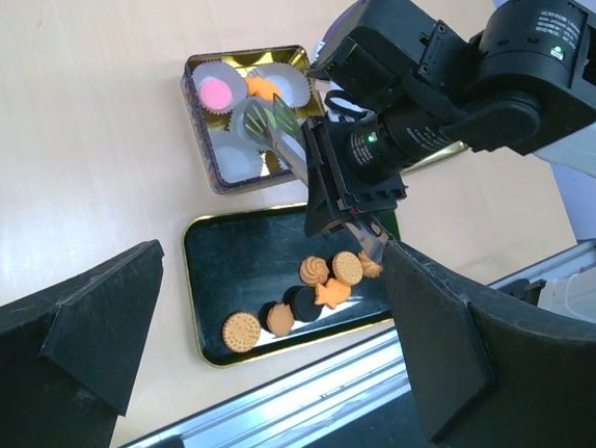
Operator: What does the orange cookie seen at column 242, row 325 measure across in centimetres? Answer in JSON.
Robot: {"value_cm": 4.6}
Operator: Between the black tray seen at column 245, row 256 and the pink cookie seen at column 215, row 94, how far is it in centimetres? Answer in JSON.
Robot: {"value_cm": 21.8}
